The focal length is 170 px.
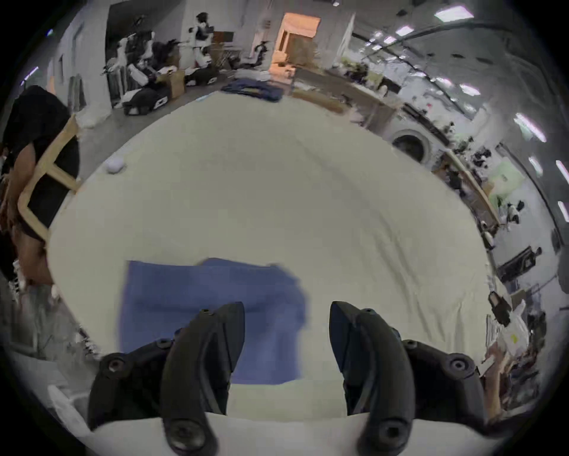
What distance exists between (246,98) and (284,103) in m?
0.174

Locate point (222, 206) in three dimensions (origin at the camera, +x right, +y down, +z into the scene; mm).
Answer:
(-107, -37, 274)

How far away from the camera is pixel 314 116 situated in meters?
0.613

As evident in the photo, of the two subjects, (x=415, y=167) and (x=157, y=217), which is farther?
(x=415, y=167)

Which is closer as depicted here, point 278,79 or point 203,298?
point 203,298

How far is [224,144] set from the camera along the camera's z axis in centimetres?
36.1

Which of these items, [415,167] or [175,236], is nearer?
[175,236]

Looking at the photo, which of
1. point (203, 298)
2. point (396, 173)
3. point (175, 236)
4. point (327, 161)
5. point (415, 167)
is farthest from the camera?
point (415, 167)

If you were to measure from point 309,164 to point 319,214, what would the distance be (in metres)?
0.152

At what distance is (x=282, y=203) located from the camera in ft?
1.008

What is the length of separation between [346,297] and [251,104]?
693 millimetres

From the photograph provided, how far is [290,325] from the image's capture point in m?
0.203

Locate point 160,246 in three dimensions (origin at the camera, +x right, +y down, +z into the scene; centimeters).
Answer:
(-19.0, 2.8, 21.4)

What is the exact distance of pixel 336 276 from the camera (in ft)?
0.851

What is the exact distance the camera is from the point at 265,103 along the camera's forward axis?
1.852ft

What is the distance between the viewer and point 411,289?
284mm

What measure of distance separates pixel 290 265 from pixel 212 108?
0.577 meters

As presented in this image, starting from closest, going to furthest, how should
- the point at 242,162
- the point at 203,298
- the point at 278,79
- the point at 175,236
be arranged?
1. the point at 203,298
2. the point at 175,236
3. the point at 242,162
4. the point at 278,79

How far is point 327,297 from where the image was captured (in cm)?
23.9

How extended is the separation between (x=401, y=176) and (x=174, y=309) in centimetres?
78.3

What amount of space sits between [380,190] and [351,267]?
0.290m

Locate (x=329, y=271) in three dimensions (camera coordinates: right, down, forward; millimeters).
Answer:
(72, 69, 262)

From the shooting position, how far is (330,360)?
189mm
